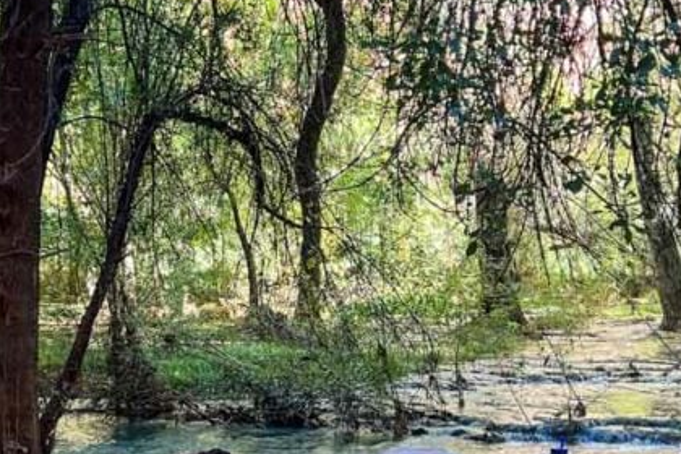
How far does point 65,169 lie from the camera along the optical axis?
10731 mm

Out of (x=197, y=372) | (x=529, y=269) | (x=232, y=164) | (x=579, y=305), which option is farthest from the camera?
(x=197, y=372)

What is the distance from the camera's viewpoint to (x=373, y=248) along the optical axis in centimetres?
844

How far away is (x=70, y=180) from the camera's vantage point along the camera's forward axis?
35.7 ft

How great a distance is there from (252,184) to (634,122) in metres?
4.44

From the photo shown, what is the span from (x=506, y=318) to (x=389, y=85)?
13.7 ft

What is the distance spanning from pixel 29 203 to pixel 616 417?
9839mm

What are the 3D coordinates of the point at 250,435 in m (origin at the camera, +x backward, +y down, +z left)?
(-16.34, 2.52, 1.09)

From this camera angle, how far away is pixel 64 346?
1446 cm

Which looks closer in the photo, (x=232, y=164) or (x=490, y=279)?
(x=490, y=279)

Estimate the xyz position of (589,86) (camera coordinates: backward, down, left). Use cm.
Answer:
(-468, -46, -82)

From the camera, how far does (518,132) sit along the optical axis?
14.4 ft

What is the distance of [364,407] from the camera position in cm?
1302

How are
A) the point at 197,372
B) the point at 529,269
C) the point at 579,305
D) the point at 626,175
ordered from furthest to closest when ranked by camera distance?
the point at 197,372 → the point at 579,305 → the point at 529,269 → the point at 626,175

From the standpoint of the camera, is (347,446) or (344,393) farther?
(347,446)

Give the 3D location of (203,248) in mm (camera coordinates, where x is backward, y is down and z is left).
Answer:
(-10070, 162, 1016)

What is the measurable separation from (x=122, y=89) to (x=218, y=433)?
8466mm

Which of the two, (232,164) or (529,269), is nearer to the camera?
(529,269)

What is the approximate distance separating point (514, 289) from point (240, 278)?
12.2 ft

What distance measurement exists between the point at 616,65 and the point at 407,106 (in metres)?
0.94

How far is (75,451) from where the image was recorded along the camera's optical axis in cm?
1540

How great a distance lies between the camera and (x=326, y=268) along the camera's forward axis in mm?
8186

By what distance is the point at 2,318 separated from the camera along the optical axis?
30.8 feet
